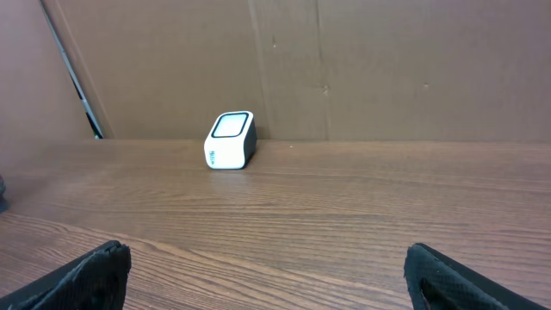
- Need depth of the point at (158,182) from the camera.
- About 59.0 centimetres.
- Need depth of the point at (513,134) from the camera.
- About 50.7 centimetres.
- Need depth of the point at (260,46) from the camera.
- About 61.7 centimetres.
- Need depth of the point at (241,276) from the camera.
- About 32.7 centimetres.
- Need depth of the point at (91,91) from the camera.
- About 96.6 centimetres.
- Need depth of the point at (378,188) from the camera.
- About 44.7 centimetres.
